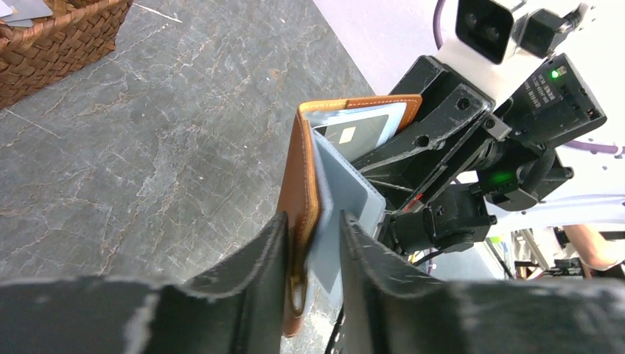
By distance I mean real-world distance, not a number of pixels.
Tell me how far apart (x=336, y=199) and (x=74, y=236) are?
19.6cm

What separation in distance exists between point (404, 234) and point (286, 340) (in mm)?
253

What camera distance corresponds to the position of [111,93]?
0.271 m

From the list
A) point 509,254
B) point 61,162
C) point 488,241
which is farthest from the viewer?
point 509,254

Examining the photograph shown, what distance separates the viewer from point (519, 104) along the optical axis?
0.245m

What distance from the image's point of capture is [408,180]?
0.751ft

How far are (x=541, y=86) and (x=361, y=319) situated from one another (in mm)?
248

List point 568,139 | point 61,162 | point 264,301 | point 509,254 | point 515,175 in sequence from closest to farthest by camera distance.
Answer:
1. point 264,301
2. point 61,162
3. point 568,139
4. point 515,175
5. point 509,254

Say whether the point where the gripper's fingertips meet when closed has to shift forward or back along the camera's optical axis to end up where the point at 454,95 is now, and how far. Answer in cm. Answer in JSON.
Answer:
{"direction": "forward", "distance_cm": 4.7}

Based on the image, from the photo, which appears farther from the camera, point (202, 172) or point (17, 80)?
point (202, 172)

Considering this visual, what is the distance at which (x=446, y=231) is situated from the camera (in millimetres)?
430

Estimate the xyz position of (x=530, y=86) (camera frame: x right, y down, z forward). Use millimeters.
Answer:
(161, -69, 239)

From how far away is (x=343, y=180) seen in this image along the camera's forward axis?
0.138 metres

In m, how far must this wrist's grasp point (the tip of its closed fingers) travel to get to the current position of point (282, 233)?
0.037

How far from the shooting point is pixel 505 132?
0.651ft

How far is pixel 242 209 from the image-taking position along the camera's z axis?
0.329 metres

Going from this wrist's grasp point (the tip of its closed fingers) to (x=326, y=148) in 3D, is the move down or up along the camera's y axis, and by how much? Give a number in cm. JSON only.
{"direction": "up", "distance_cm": 3.2}

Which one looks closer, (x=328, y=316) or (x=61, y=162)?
(x=61, y=162)

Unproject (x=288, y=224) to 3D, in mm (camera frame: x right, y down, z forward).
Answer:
(-12, 19, 131)

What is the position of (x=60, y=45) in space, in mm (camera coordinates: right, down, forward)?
(-165, -85, 203)

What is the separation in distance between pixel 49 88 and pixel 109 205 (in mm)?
99

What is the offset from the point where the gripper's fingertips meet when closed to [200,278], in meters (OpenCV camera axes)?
(-0.026, 0.005, -0.075)

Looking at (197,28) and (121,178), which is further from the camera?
(197,28)

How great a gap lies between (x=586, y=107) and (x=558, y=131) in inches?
0.91

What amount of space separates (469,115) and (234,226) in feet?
0.755

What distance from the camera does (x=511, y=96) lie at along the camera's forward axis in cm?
24.8

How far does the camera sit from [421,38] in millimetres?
622
